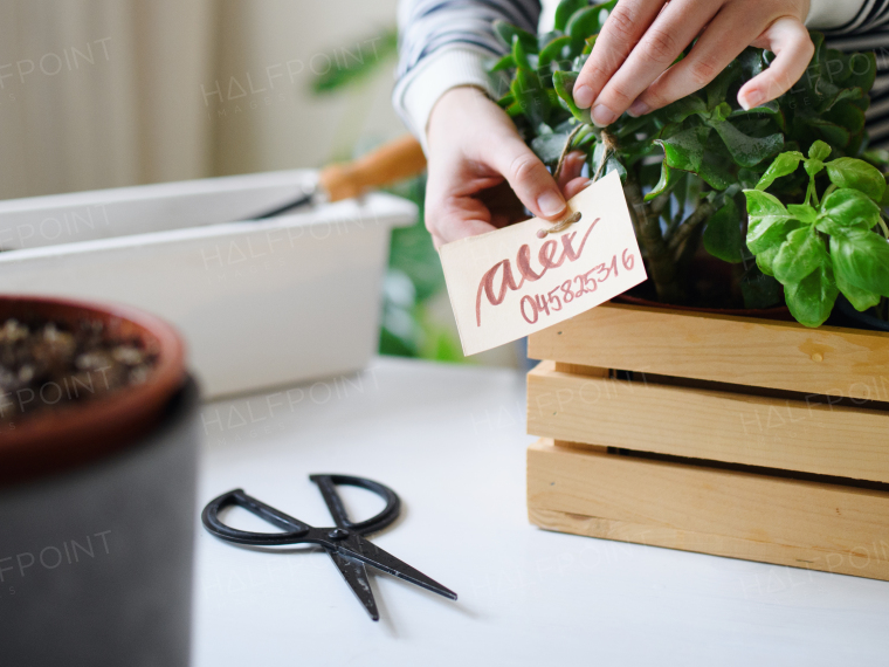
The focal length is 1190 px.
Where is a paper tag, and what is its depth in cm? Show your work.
Position in the image: (543, 269)
Edge pixels: (453, 311), (633, 226)
Size in the image = sqrt((633 - 453)**2 + (311 - 226)**2) = 199 px
Actual size ~ 9.5 cm
Depth = focal length * actual size / size in the image = 1190 * 9.5 / 199 = 56.8 cm
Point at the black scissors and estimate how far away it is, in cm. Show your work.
Position in the image: (329, 537)
Edge pixels: (209, 502), (457, 595)
Size in the image = sqrt((457 - 209)**2 + (595 - 502)**2) = 265 px
Actual size ~ 12.9 cm
Depth = focal length * actual size / size in the image = 1190 * 12.9 / 265 = 57.9 cm
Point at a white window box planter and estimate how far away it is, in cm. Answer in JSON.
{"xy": [152, 267], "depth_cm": 74.1}
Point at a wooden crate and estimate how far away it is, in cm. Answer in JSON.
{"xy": [822, 448], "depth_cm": 55.3}
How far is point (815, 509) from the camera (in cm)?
56.1
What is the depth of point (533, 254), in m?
0.576
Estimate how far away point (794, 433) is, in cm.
55.5
